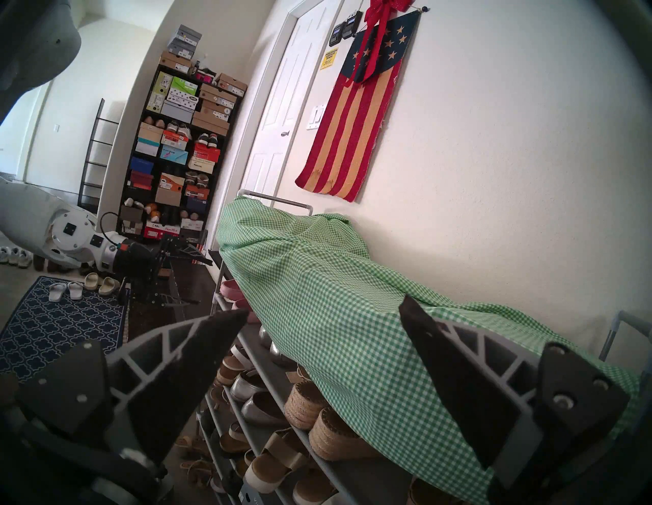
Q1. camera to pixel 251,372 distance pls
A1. 634 mm, roughly.

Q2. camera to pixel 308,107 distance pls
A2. 1148 mm, roughly.

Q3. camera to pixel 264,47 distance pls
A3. 1916 mm, roughly.

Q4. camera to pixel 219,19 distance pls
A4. 1891 mm, roughly.

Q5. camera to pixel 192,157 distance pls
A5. 1990 mm, roughly.

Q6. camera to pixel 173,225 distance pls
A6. 2070 mm, roughly.

